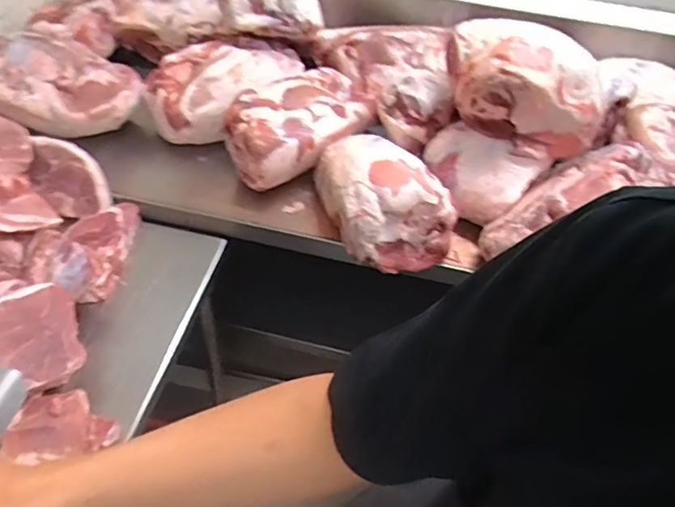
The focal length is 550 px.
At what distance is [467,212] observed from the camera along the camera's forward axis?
1.026m

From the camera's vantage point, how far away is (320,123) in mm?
1088

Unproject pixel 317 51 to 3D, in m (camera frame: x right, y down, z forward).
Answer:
(-0.046, -0.465, 1.262)

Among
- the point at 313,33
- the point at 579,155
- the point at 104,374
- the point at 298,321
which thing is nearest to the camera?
the point at 104,374

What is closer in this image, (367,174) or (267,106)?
(367,174)

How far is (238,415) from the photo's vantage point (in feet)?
1.316

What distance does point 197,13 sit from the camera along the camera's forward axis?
1325mm

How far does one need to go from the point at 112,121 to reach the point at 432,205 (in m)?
0.668

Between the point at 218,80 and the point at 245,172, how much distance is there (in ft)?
0.637

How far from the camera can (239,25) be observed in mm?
1187

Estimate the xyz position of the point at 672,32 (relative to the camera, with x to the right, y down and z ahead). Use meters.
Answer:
(0.757, -0.498, 1.238)

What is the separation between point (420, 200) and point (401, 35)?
0.528 meters

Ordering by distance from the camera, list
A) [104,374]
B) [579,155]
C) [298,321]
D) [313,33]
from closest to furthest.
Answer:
[104,374] → [579,155] → [313,33] → [298,321]

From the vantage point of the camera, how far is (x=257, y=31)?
1.177 meters

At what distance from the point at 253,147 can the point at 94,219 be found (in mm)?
333

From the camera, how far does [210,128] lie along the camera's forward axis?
112.6cm

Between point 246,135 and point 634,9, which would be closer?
point 246,135

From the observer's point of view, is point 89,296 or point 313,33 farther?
point 313,33

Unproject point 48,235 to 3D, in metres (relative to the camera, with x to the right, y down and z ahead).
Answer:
(-0.485, -0.031, 0.921)

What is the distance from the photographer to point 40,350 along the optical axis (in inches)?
30.22

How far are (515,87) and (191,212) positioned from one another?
24.83 inches

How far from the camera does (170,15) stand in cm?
133.6

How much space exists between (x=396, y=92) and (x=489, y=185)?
24.9 cm
